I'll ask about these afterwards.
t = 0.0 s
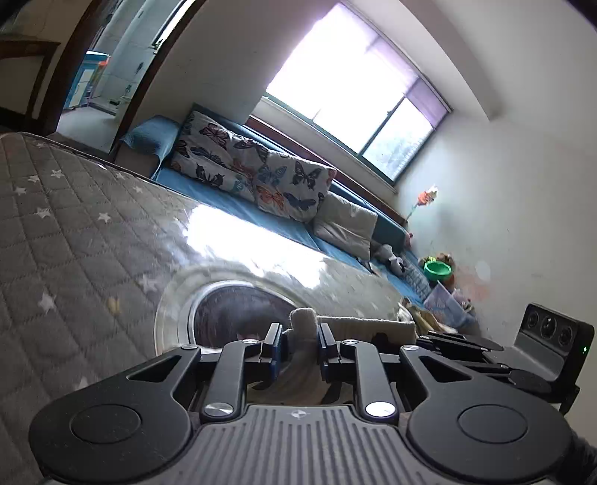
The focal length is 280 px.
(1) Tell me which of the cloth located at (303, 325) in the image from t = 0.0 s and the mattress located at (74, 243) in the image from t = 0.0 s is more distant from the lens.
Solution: the mattress
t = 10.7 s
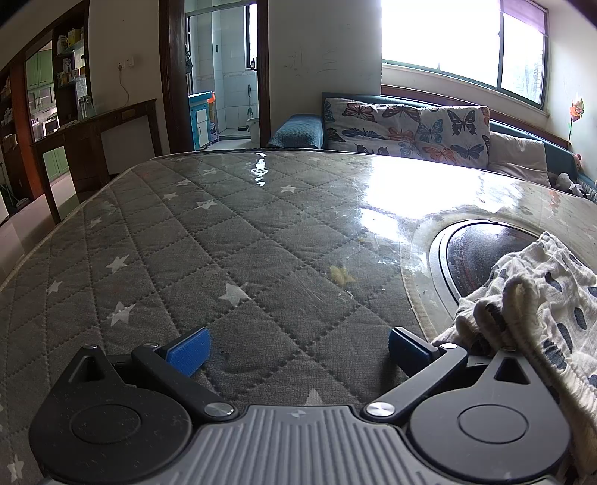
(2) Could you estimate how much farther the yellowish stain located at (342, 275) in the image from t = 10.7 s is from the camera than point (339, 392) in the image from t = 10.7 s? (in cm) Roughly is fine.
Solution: 7 cm
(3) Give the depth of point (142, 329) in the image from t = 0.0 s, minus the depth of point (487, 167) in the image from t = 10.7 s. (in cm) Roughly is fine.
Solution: -121 cm
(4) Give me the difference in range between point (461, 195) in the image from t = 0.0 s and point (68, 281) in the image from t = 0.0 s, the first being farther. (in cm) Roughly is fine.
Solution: 211 cm
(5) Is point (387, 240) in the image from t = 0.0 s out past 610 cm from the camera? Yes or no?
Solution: no
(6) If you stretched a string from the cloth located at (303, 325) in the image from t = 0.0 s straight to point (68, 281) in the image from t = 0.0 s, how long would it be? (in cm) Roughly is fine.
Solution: 25 cm
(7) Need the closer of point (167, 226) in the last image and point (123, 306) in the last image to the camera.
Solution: point (123, 306) in the last image
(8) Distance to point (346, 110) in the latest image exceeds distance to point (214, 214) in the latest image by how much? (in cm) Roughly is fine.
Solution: 118 cm
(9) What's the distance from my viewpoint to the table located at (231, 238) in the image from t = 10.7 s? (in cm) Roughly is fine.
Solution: 24 cm
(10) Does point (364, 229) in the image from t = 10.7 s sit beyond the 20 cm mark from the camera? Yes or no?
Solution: yes
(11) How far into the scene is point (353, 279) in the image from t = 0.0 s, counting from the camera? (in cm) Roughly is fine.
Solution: 72 cm
